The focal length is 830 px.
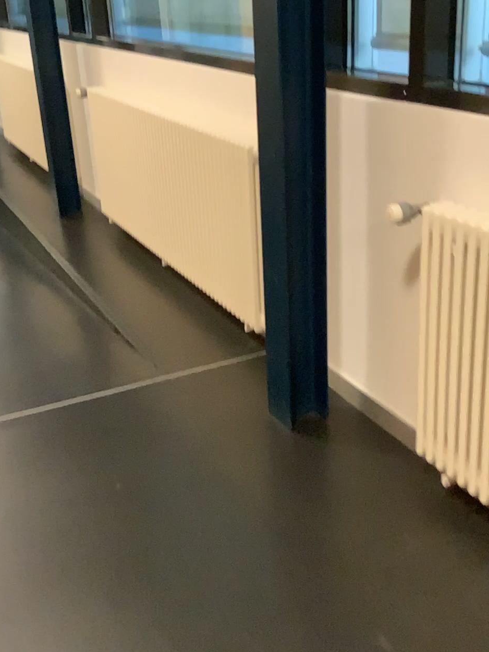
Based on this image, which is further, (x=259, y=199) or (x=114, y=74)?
(x=114, y=74)

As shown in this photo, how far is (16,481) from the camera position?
2642 millimetres

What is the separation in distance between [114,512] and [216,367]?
1001 mm

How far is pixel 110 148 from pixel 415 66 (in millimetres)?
2722

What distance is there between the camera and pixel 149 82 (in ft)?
13.7

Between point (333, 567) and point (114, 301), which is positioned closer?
point (333, 567)

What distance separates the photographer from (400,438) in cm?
274

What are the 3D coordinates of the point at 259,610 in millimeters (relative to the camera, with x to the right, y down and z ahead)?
(36, 696, 2038)

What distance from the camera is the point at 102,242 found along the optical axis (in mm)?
4926

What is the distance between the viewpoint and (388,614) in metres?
2.00

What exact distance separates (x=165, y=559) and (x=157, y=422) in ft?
2.57

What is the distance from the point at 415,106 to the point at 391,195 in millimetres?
295

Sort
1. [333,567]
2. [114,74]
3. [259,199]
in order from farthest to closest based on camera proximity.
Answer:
[114,74] > [259,199] > [333,567]

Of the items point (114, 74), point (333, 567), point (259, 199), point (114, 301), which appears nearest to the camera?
point (333, 567)

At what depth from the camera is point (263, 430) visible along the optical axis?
2878mm

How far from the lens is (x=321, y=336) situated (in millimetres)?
2822

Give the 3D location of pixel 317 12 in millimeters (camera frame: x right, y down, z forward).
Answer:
(208, -891, 2373)

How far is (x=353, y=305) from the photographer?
283 cm

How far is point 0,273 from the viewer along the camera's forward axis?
16.3 ft

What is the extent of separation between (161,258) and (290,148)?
75.8 inches

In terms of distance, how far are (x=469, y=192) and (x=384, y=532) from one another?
37.2 inches

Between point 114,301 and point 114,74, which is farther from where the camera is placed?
point 114,74

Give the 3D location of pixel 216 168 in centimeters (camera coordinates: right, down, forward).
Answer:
(-12, -64, 339)
